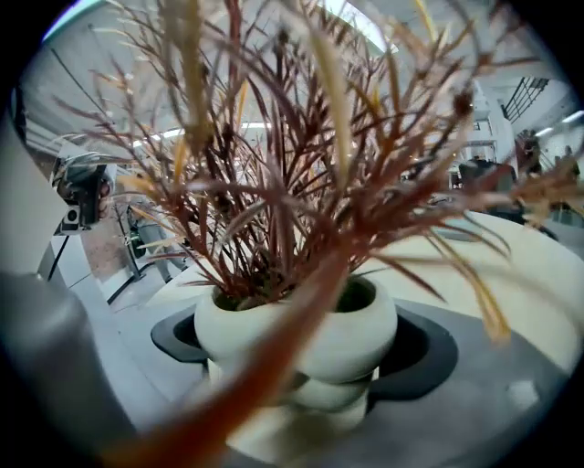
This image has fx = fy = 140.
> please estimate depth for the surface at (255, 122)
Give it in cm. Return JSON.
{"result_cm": 235.0}
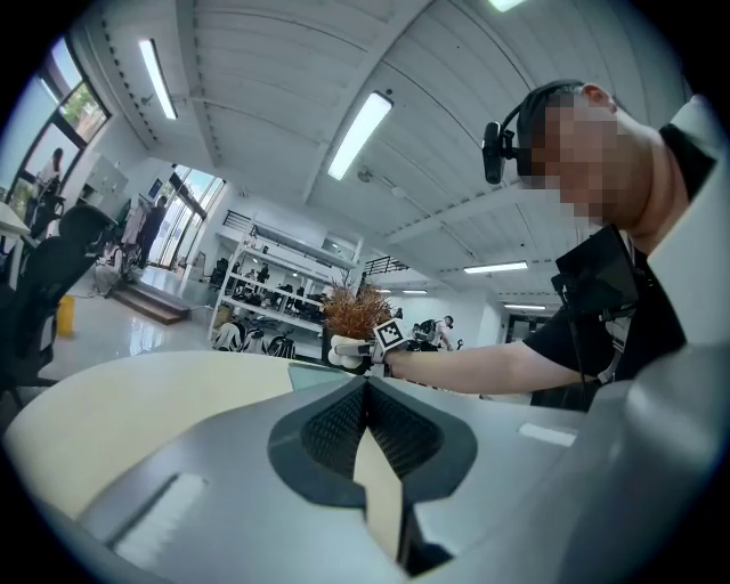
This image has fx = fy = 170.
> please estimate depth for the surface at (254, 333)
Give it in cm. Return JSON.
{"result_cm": 203.2}
